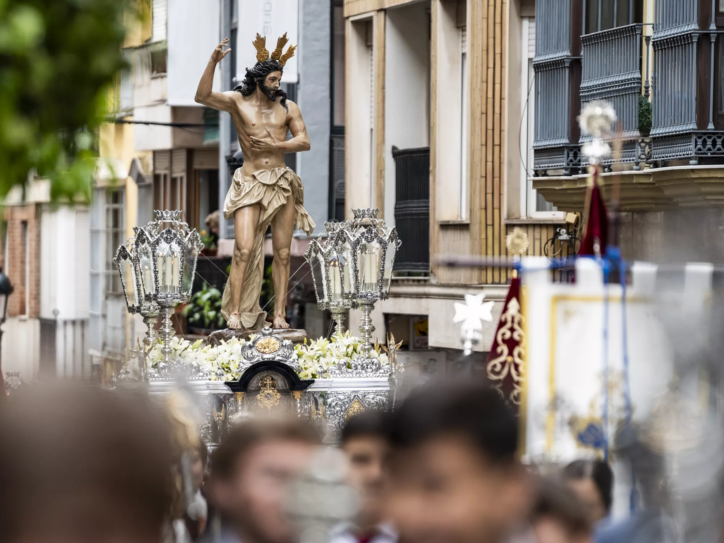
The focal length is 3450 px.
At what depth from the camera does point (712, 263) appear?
50.4 ft

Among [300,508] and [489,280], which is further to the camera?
[489,280]

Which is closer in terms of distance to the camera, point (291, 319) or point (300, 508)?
point (300, 508)

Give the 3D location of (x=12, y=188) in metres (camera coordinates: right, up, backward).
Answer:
(-0.83, 0.20, -8.20)

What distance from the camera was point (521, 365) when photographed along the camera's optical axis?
15877mm

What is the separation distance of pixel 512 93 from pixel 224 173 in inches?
546

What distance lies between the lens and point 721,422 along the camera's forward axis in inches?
359

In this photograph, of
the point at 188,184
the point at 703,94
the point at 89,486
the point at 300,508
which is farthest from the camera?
the point at 188,184

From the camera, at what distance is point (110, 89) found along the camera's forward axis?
8623 millimetres

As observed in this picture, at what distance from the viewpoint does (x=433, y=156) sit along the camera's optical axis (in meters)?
47.4

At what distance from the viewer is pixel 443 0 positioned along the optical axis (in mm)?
46953

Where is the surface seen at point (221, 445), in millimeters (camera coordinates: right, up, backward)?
(-357, -442, -8766)

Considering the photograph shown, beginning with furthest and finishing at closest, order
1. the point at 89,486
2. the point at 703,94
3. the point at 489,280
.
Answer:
the point at 489,280
the point at 703,94
the point at 89,486

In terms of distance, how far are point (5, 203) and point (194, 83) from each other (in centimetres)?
5094

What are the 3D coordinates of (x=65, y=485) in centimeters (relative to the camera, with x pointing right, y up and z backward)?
(-47, -34, -541)

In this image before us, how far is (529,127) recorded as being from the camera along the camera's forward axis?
44.9m

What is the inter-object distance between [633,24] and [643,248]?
2.49m

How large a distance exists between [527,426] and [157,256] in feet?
47.7

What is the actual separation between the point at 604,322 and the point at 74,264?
65.0 m

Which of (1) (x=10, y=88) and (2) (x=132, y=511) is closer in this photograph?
(2) (x=132, y=511)

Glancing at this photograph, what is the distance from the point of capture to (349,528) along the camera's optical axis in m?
8.79

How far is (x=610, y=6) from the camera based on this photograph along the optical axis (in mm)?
38890

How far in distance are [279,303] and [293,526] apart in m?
22.1
